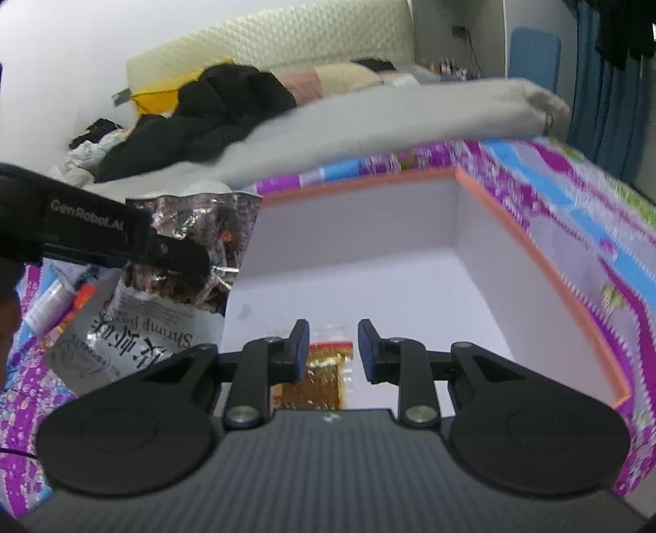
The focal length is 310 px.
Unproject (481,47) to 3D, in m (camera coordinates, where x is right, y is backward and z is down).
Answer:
(0.938, -1.425, -1.311)

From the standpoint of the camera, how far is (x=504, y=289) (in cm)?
26.3

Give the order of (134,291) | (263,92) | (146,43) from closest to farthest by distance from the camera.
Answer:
(134,291) < (263,92) < (146,43)

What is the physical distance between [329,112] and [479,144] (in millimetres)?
388

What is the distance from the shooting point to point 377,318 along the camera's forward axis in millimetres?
323

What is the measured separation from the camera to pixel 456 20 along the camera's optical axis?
1449 millimetres

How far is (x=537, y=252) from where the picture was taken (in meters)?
0.201

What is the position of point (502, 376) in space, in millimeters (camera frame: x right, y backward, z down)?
(48, -71, 34)

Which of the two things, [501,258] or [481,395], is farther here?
[501,258]

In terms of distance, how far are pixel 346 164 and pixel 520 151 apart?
441 millimetres

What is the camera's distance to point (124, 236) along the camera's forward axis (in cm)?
10.5

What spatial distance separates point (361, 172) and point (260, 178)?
187 millimetres

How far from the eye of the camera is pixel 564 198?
435mm

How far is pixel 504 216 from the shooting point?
0.244 metres

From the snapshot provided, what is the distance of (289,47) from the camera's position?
4.812 feet

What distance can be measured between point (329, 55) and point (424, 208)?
162.5cm

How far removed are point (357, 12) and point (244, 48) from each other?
2.317 ft

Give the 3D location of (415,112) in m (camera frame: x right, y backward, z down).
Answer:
(0.196, -0.648, -0.339)

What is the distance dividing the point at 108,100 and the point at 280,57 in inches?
48.84

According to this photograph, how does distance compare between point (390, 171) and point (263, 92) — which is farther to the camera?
point (263, 92)

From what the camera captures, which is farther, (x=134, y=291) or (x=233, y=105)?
(x=233, y=105)

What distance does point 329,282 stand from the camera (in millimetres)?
374

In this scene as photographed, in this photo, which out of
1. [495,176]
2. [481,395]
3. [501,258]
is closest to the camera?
[481,395]
